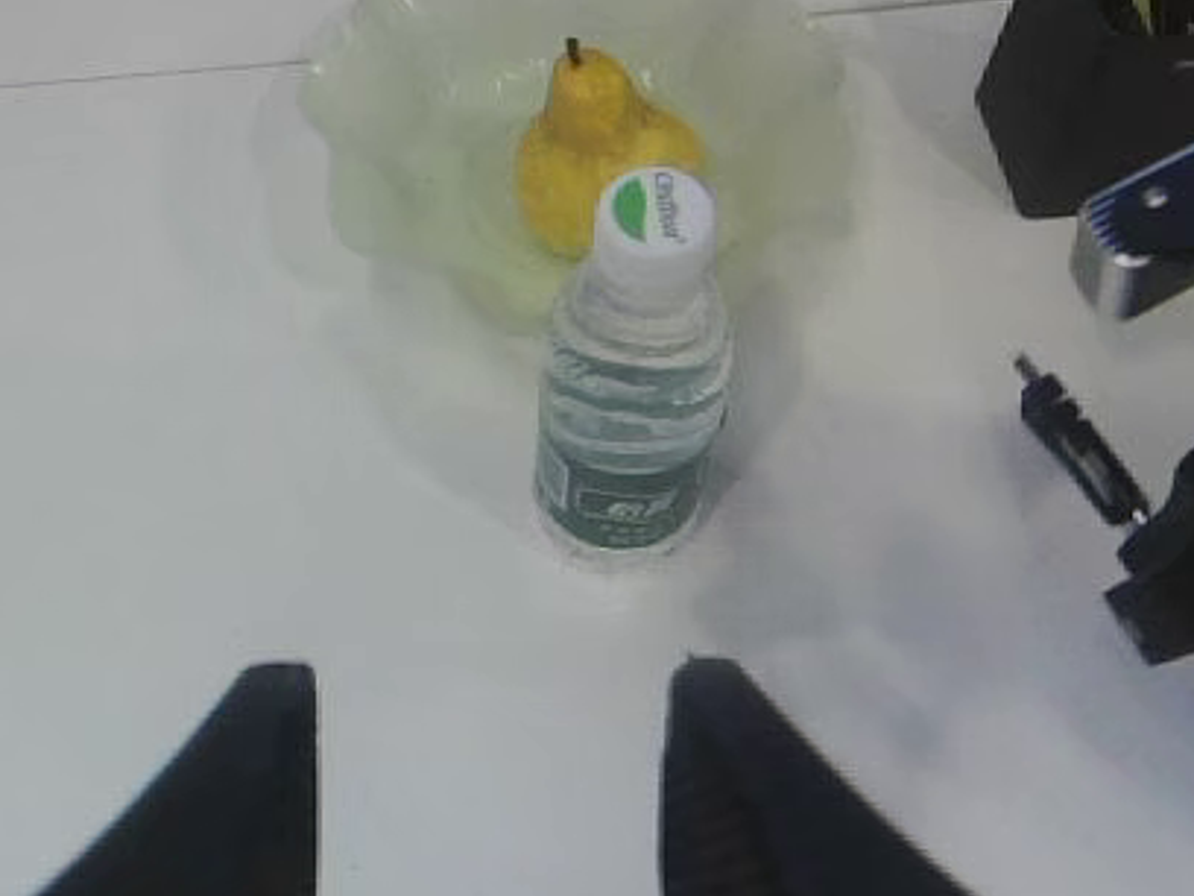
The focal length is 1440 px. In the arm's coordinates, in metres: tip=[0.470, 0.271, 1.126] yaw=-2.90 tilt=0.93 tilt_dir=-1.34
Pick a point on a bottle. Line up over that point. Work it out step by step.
Bottle: at (630, 402)
Going straight down, the gripper lands: below the image
Gap right in the image ≈ 0.048 m
Gap up in the image ≈ 0.184 m
Image right, in the arm's axes = (cos(yaw), sin(yaw)) = (cos(-2.90), sin(-2.90)) = (-0.971, -0.239)
Image up, in the arm's axes = (-sin(yaw), cos(yaw)) = (0.239, -0.971)
Move = gap right × image right + gap up × image up = 0.048 × (-0.971, -0.239) + 0.184 × (0.239, -0.971) = (-0.003, -0.190) m
New position = tip + move = (0.470, 0.271) + (-0.003, -0.190) = (0.467, 0.081) m
Length of the move = √((-0.003)² + (-0.190)²) = 0.190 m
Lined up before the move (within 0.02 m)? 0.190 ≥ 0.02, so no
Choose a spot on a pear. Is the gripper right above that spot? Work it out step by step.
Pear: at (598, 127)
Going straight down, the gripper lands: below the image
Gap right in the image ≈ 0.049 m
Gap up in the image ≈ 0.330 m
Image right, in the arm's axes = (cos(yaw), sin(yaw)) = (cos(-2.90), sin(-2.90)) = (-0.971, -0.239)
Image up, in the arm's axes = (-sin(yaw), cos(yaw)) = (0.239, -0.971)
Move = gap right × image right + gap up × image up = 0.049 × (-0.971, -0.239) + 0.330 × (0.239, -0.971) = (0.031, -0.332) m
New position = tip + move = (0.470, 0.271) + (0.031, -0.332) = (0.501, -0.061) m
Length of the move = √(0.031² + (-0.332)²) = 0.333 m
Lined up (within 0.02 m)? 0.333 ≥ 0.02, so no
